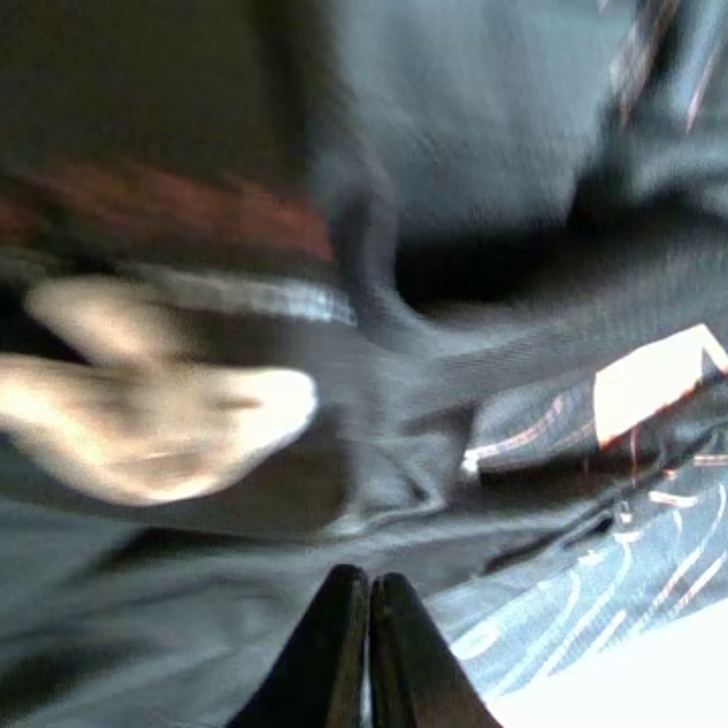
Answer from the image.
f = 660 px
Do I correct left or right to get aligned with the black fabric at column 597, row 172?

Right, that's it.

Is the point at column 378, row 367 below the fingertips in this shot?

No.

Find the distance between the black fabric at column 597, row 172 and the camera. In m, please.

It's roughly 0.112 m from the lens.

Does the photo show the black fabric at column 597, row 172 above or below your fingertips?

The black fabric at column 597, row 172 appears above the fingertips in the photo.

